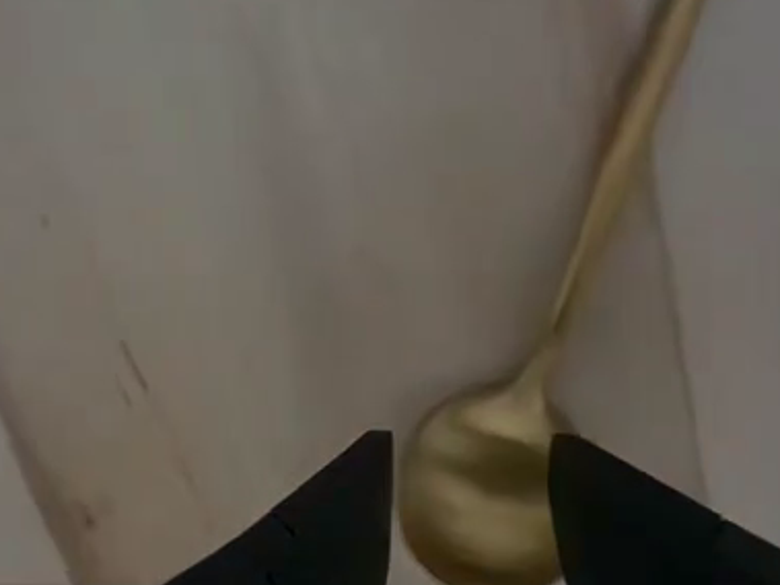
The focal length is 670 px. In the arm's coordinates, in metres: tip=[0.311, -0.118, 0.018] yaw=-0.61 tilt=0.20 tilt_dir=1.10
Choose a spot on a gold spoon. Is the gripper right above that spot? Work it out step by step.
Gold spoon: pixel (482, 501)
Spot straight below the gripper: (476, 438)
Error right in the image ~ 0.001 m
Error up in the image ~ -0.012 m
Image right, in the arm's axes = (cos(yaw), sin(yaw)) = (cos(-0.61), sin(-0.61)) = (0.820, -0.573)
Image up, in the arm's axes = (-sin(yaw), cos(yaw)) = (0.573, 0.820)
Move = error right * image right + error up * image up = 0.001 * (0.820, -0.573) + (-0.012) * (0.573, 0.820) = (-0.006, -0.010) m
Goal = tip + move = (0.311, -0.118) + (-0.006, -0.010) = (0.305, -0.128) m
Length of the move = sqrt((-0.006)**2 + (-0.010)**2) = 0.012 m
Lined up (within 0.02 m)? 0.012 < 0.02, so yes
